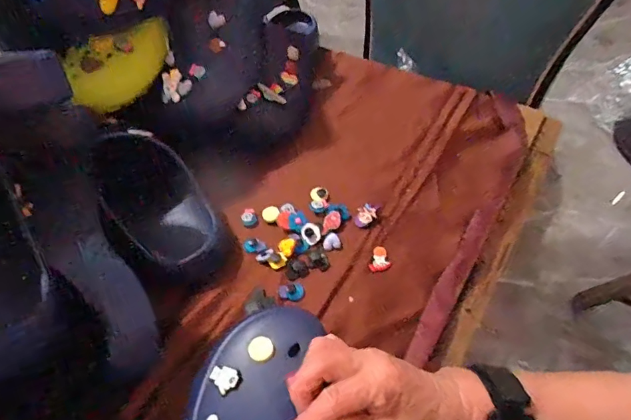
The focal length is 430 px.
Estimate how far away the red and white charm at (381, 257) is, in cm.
47.4
